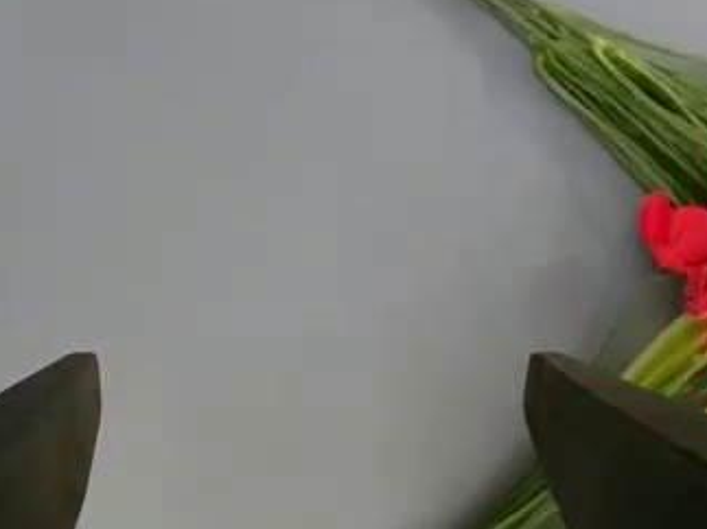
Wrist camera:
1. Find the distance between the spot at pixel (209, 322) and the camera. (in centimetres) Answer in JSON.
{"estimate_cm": 24.0}
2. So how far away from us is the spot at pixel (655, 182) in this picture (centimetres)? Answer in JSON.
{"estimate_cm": 23.6}
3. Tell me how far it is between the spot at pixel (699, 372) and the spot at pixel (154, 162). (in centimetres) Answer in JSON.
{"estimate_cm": 18.2}
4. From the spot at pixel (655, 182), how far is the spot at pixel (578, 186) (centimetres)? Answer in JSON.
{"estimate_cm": 2.2}
